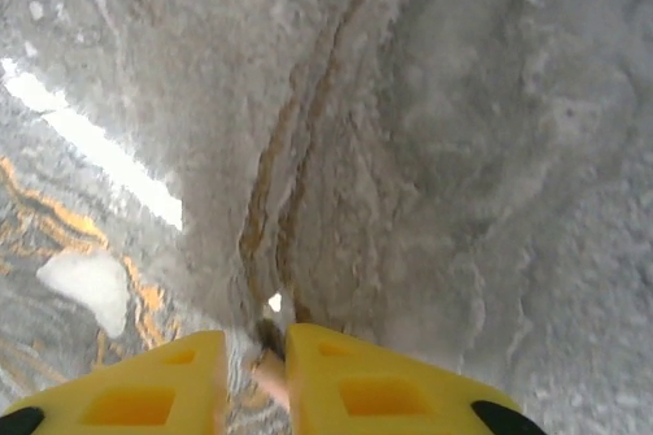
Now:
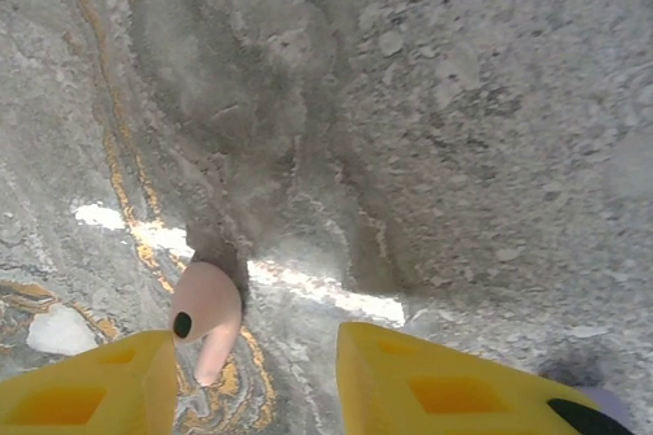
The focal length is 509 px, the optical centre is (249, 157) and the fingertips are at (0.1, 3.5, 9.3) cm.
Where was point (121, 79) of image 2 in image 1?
[353, 53]
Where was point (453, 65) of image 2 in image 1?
out of view
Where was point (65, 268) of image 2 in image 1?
[138, 218]
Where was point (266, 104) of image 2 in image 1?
[502, 162]
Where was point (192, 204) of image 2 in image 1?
[343, 222]
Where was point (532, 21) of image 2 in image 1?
out of view
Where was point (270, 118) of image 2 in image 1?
[495, 178]
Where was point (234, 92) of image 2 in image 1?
[476, 134]
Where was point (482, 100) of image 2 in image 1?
out of view
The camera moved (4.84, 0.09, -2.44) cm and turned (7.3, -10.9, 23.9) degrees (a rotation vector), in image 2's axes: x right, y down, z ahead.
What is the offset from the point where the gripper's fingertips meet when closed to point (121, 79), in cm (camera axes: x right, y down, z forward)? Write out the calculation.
Same point in image 1: (353, 53)
Lens distortion: small
Without the rotation = (353, 53) rotated by (-7.3, 10.9, -23.9) degrees = (412, 60)
Parallax in x = 412 - 121 = 291 px
Pixels from centre = 412 - 249 = 163 px
Depth = (focal length · move right - pixels from centre · move ahead) / parallax = (509 · 4.84 - 163 · (-2.44)) / 291 = (2463.56 - (-397.72)) / 291 = 2861.28 / 291 = 9.8 cm
Right of the camera = (x - centre x) · depth / focal length = (121 - 249) · 9.8 / 509 = -2.5 cm
Down from the camera = (y - centre y) · depth / focal length = (79 - 157) · 9.8 / 509 = -1.5 cm
Offset = (right, down, depth) - fingertips = (-2.5, -1.5, 9.8) - (0.1, 3.5, 9.3) = (-2.6, -5.0, 0.5) cm
Between the fingers? no
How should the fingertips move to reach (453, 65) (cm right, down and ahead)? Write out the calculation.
Same point in image 1: out of view, so can't triangulate
Depth ≈ 8.5 cm
Right of the camera = (x - centre x) · depth / focal length = (453 - 249) · 8.5 / 509 = 3.4 cm
Down from the camera = (y - centre y) · depth / focal length = (65 - 157) · 8.5 / 509 = -1.5 cm
Offset = (right, down, depth) - fingertips = (3.4, -1.5, 8.5) - (0.1, 3.5, 9.3) = (3.3, -5.0, -0.8) cm
Between the fingers? no
